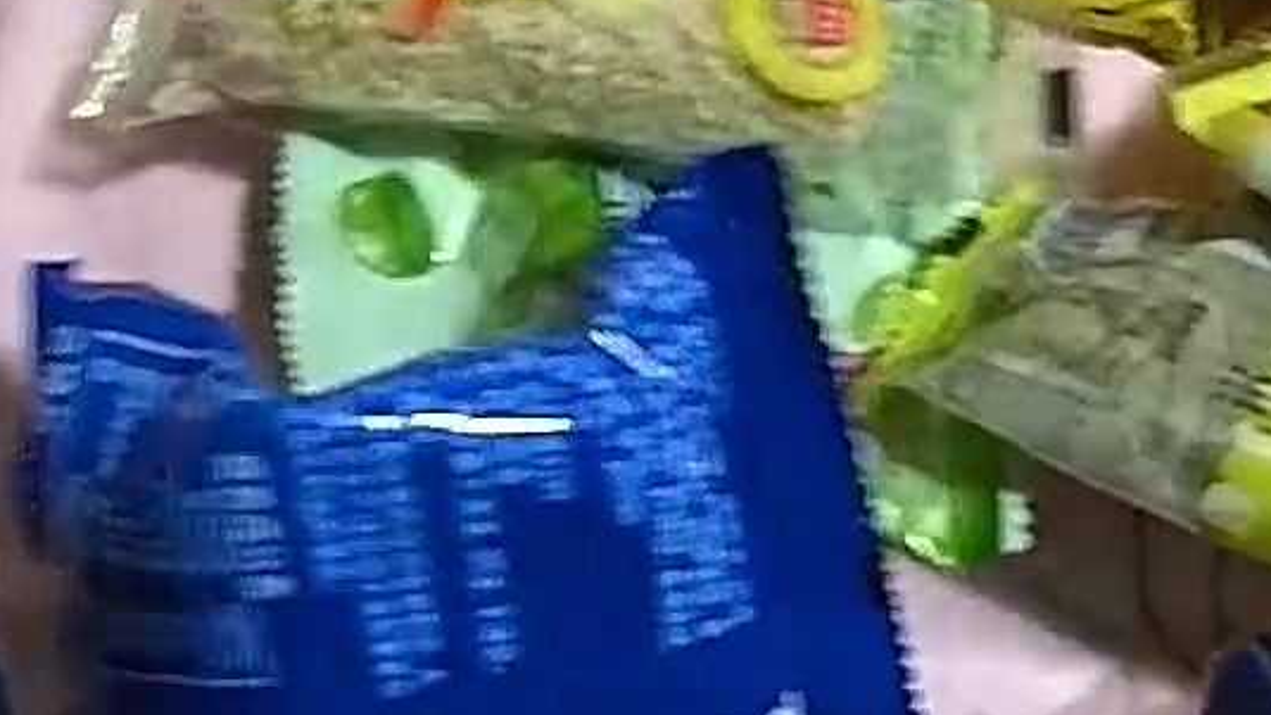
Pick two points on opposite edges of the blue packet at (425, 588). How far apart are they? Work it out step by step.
Real size ≈ 8.5 cm
Edges: (75, 644), (871, 518)
Apparent size = √((871 − 75)² + (644 − 518)²) = 806 px
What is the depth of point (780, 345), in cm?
15.2
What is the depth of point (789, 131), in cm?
17.6
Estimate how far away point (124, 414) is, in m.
0.143
